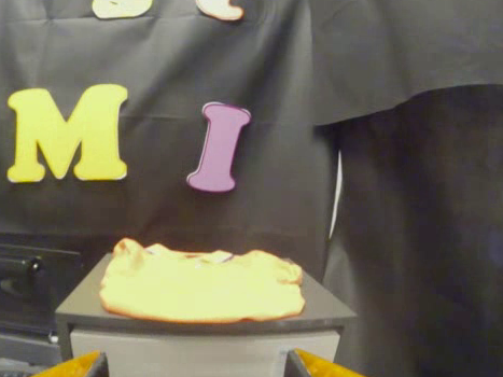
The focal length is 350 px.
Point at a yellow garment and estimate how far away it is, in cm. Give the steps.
Position in the image: (164, 284)
Endpoints: (103, 275), (301, 294)
Span in pixels = √((301 - 103)² + (294 - 275)²) = 199 px
True span ≈ 26.8 cm
Depth = focal length · true span / span in pixels = 350 · 26.8 / 199 = 47.1 cm
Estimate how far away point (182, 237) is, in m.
1.03
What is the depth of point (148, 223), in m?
1.01
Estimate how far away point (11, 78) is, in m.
0.86
